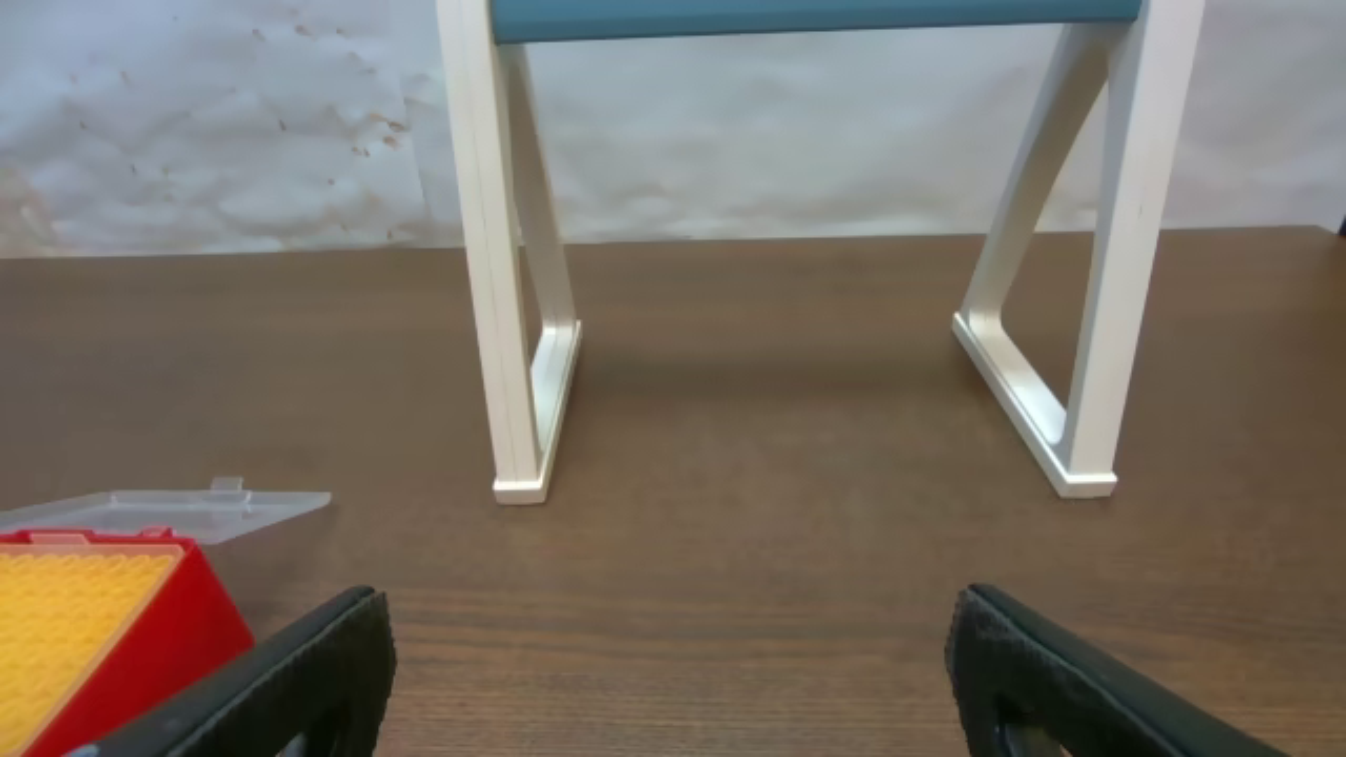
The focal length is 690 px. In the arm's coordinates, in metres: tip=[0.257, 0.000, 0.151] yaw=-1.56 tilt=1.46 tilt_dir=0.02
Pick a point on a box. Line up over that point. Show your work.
Box: at (95, 612)
Where the gripper would land: below the picture
Gap right in the picture ≈ -0.207 m
Gap up in the picture ≈ 0.081 m
Picture right, in the arm's axes = (cos(yaw), sin(yaw)) = (cos(-1.56), sin(-1.56)) = (0.011, -1.000)
Picture up, in the arm's axes = (-sin(yaw), cos(yaw)) = (1.000, 0.011)
Move = gap right × picture right + gap up × picture up = -0.207 × (0.011, -1.000) + 0.081 × (1.000, 0.011) = (0.079, 0.208) m
New position = tip + move = (0.257, 0.000) + (0.079, 0.208) = (0.336, 0.208) m
Distance to move = √(0.079² + 0.208²) = 0.222 m
Lined up to begin with (within 0.02 m)? 0.222 ≥ 0.02, so no
